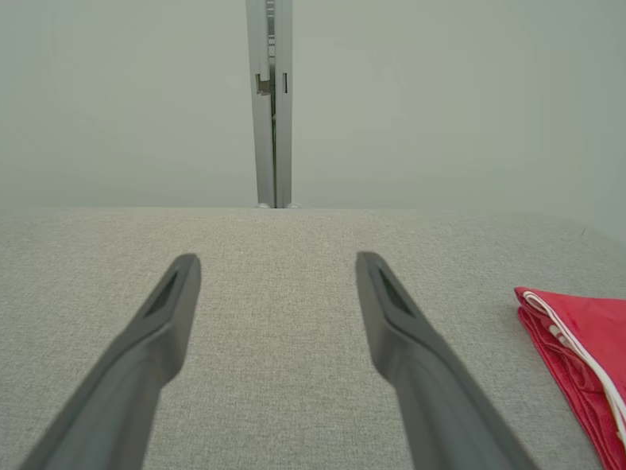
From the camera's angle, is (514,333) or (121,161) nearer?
(514,333)

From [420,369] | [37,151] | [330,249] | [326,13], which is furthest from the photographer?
[37,151]

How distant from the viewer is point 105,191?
0.820m

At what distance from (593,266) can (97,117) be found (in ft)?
2.717

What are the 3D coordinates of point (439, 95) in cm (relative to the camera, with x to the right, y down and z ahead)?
(22.3, -24.9, 72.6)

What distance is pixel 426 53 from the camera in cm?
69.3

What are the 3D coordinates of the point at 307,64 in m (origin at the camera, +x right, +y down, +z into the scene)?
(-0.010, -0.305, 0.703)

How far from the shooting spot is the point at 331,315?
332mm

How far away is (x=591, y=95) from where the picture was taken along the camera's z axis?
718 mm

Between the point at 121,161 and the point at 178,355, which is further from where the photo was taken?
the point at 121,161

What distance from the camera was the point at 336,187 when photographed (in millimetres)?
818

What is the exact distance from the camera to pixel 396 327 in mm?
85

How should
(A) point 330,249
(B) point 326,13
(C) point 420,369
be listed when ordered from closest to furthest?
(C) point 420,369
(A) point 330,249
(B) point 326,13

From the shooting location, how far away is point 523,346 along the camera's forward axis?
31.6 centimetres

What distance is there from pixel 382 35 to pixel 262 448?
663 millimetres

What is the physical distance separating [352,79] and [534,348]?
1.805ft

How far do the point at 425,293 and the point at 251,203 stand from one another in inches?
21.48

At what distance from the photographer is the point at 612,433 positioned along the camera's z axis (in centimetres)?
24.7

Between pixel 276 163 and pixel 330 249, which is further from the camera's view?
pixel 276 163

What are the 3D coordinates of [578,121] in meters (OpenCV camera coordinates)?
(0.466, -0.201, 0.742)

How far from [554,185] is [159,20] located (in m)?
0.798

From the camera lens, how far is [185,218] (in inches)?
19.28

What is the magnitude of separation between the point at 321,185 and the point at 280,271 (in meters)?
0.458
